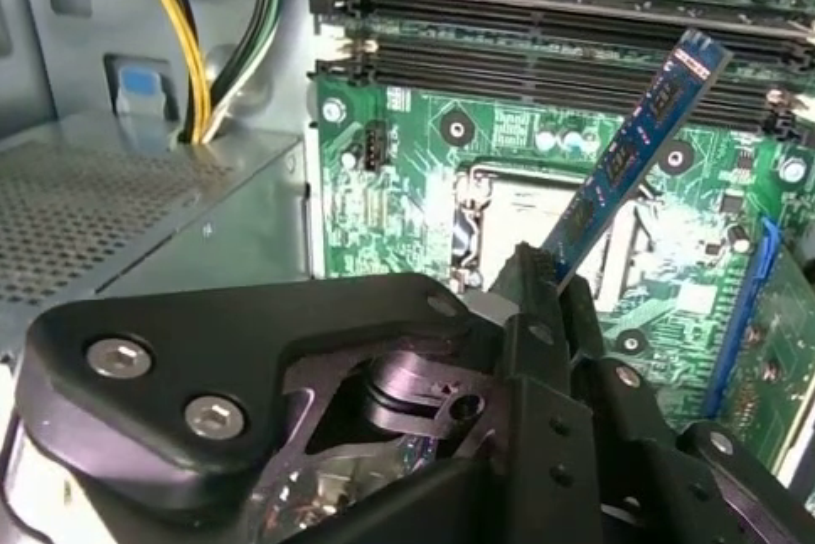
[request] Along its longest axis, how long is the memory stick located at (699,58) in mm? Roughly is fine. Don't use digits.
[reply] sixty millimetres
